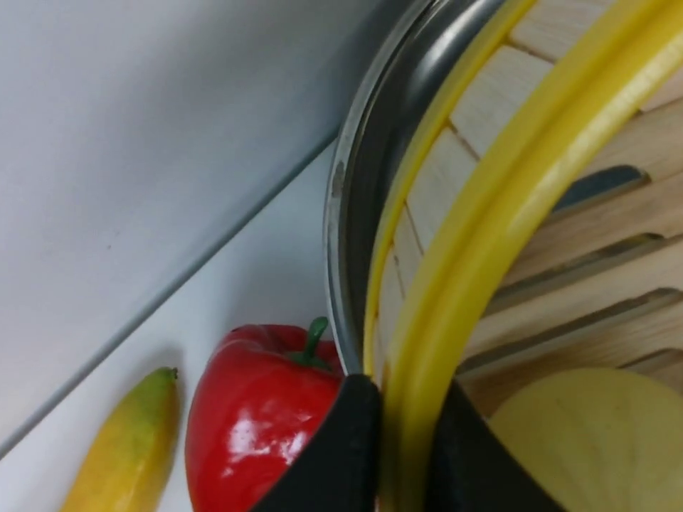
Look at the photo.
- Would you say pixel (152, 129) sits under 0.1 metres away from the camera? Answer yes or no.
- no
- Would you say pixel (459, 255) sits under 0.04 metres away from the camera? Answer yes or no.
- no
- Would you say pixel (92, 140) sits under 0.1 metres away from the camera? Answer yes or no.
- no
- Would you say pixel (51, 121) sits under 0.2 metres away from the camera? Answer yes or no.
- yes
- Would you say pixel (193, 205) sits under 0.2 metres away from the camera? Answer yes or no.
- no
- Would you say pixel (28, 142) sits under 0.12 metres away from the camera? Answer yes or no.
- no
